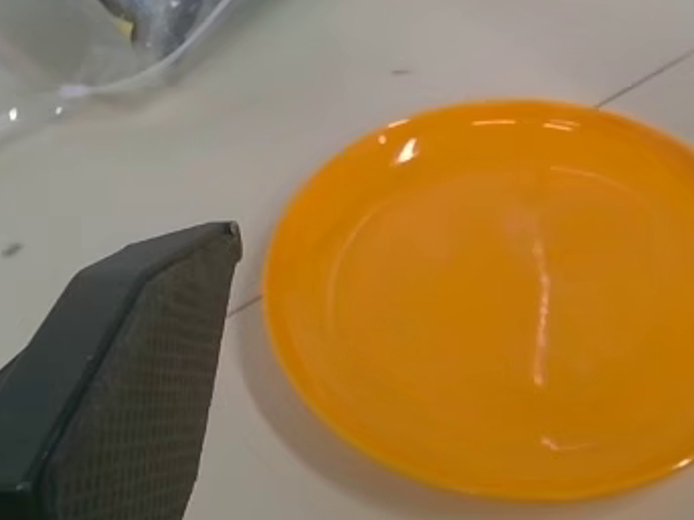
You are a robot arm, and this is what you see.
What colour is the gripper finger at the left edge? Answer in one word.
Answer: Black
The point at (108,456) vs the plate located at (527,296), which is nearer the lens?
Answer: The point at (108,456)
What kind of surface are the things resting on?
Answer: A smooth, off-white surface with a thin dark line
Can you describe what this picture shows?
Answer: A shiny, empty orange plate sits on an off-white surface, with a dark gripper finger at the left and part of a clear, transparent object in the top left corner.
